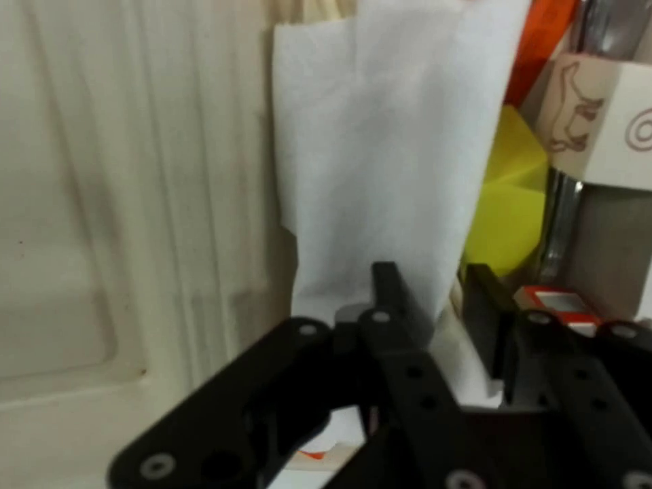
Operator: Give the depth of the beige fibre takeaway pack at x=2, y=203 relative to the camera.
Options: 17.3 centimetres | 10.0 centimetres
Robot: 17.3 centimetres
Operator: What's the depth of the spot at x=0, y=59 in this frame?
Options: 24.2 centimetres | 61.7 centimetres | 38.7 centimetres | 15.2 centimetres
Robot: 15.2 centimetres
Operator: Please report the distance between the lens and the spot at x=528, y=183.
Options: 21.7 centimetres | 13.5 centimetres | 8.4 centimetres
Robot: 13.5 centimetres
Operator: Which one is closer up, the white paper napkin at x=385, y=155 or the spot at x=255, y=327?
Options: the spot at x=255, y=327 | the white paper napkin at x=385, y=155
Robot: the white paper napkin at x=385, y=155
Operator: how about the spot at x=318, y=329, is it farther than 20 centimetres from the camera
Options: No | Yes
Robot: No
